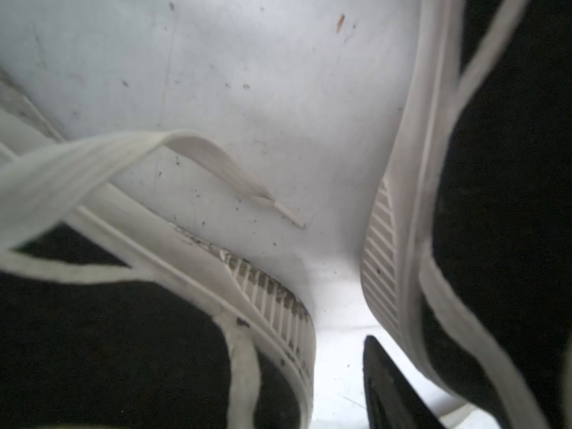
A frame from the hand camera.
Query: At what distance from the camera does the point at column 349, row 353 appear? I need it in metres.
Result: roughly 0.132m
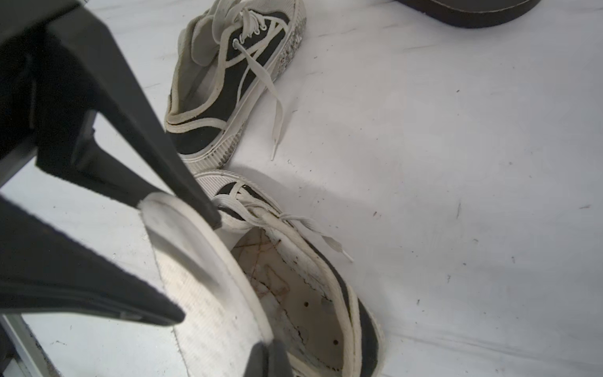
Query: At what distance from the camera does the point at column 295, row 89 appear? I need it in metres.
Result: roughly 0.337m
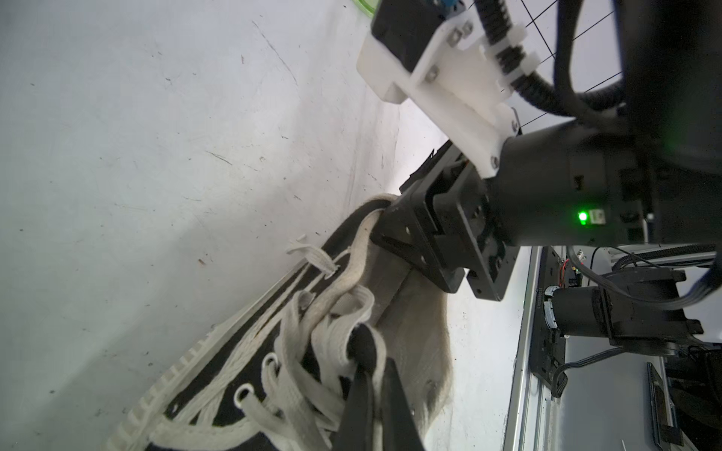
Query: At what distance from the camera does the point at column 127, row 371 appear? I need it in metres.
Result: roughly 0.129m
